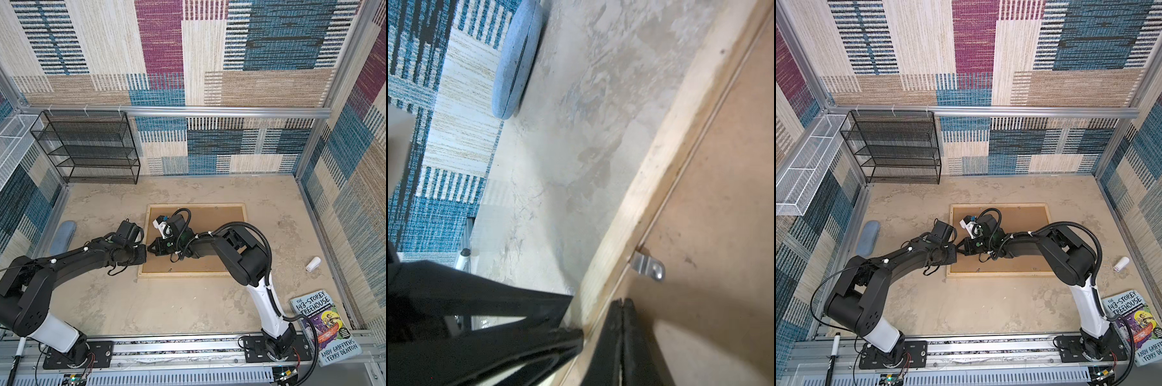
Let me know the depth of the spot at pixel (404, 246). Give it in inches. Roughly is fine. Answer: 23
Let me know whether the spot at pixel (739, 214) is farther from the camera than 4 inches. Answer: No
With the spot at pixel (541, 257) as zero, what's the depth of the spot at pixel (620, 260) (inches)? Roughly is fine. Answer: -4
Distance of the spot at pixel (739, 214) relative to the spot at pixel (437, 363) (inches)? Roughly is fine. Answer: 5
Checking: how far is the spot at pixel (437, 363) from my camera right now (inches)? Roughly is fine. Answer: 3
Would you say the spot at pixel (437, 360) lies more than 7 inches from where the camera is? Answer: No
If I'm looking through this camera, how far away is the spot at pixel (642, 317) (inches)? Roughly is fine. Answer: 4
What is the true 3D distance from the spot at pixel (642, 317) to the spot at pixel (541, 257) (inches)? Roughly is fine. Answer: 5
